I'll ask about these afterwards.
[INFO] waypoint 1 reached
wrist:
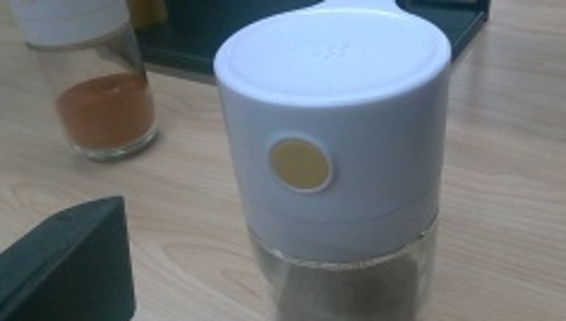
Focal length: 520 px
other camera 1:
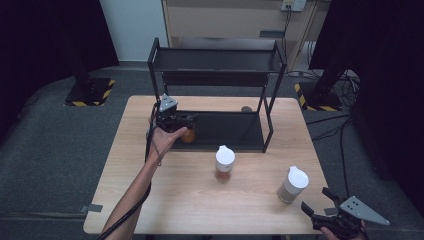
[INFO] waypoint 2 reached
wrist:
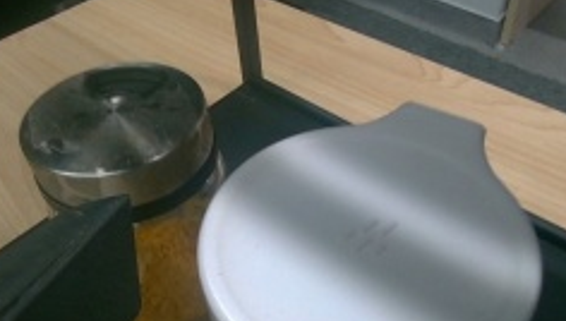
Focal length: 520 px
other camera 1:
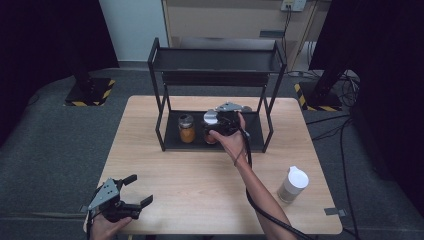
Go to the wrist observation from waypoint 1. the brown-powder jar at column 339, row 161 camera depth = 12 cm
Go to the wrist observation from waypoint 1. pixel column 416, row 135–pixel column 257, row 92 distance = 4 cm
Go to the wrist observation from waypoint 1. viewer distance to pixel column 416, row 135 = 12 cm
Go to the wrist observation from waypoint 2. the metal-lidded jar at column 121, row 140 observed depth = 17 cm
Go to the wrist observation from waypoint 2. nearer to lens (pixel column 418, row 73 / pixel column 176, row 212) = pixel column 176, row 212
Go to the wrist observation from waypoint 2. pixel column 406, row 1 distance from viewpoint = 170 cm
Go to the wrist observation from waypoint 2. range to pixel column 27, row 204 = 33 cm
